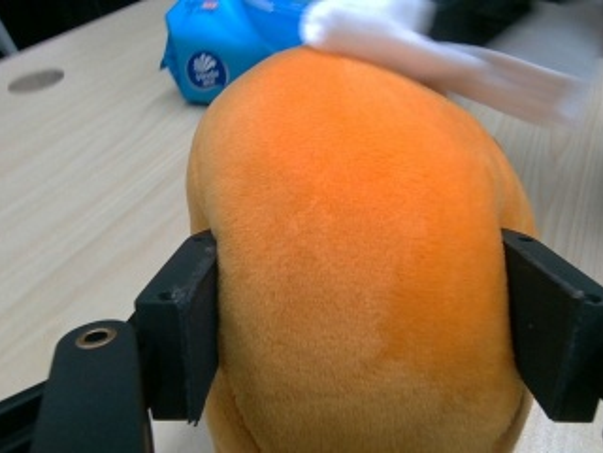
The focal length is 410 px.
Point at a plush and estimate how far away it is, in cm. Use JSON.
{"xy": [364, 218], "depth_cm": 7.9}
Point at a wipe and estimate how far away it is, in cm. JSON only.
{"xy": [411, 42], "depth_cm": 11.2}
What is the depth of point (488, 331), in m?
0.081
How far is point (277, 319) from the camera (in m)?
0.077
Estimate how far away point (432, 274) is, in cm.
7.8
